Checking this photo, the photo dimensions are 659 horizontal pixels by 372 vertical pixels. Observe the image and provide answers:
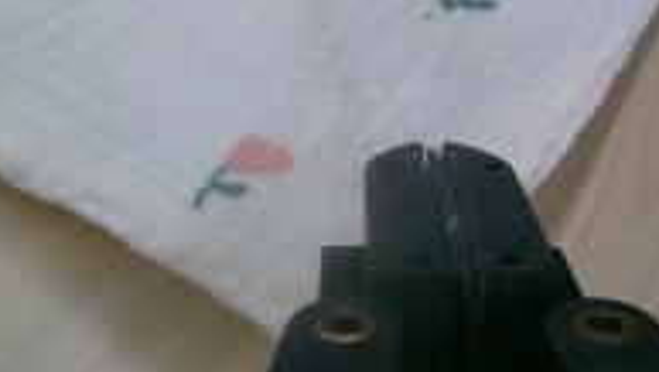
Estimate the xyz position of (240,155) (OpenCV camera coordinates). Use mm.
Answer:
(-19, -7, 165)

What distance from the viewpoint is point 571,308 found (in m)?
0.073

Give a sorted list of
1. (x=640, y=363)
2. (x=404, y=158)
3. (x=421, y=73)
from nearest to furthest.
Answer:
(x=640, y=363), (x=404, y=158), (x=421, y=73)

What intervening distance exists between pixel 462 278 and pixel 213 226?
6.9 centimetres

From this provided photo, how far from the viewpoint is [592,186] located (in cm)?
19.1

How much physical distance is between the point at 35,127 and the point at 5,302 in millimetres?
39

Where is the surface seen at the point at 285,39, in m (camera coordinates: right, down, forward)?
(-0.011, -0.038, 0.191)

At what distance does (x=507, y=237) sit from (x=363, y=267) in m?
0.017

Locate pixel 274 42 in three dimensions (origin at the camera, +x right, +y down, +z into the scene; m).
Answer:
(-0.014, -0.037, 0.190)

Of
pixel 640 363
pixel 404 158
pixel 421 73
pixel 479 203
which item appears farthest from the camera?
pixel 421 73

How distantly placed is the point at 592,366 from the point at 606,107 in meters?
0.161

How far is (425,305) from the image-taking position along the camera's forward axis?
80 mm

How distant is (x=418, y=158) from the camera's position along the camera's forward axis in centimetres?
11.5

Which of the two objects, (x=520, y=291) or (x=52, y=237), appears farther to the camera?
(x=52, y=237)

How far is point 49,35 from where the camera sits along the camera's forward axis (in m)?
0.172

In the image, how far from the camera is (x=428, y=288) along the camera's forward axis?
3.16 inches

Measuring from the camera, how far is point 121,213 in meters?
0.146

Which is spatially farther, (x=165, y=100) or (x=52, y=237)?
(x=165, y=100)

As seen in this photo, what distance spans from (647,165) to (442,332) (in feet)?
0.476

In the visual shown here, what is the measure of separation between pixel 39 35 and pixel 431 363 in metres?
0.131

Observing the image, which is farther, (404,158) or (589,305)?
(404,158)

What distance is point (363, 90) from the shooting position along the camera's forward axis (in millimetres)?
172

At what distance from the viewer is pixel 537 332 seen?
0.239ft
